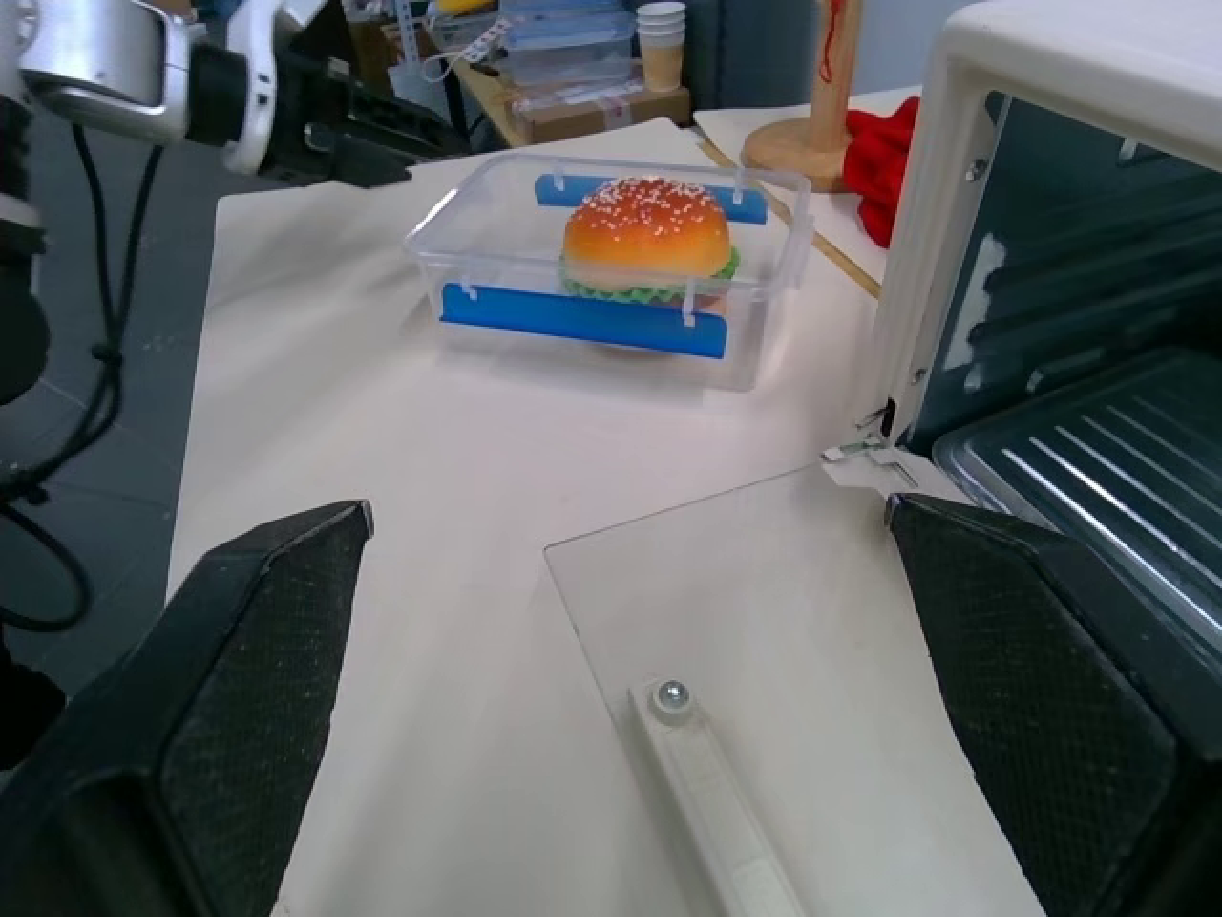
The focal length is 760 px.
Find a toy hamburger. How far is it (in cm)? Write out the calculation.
Location: (638, 228)
Endpoints: (564, 239), (728, 239)
Apparent span = 728 - 564 = 164 px
Real span ≈ 8.7 cm
Distance = focal length × real span / apparent span = 760 × 8.7 / 164 = 40.3 cm
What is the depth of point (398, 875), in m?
0.224
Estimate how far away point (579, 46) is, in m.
1.127
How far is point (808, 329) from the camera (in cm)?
42.5
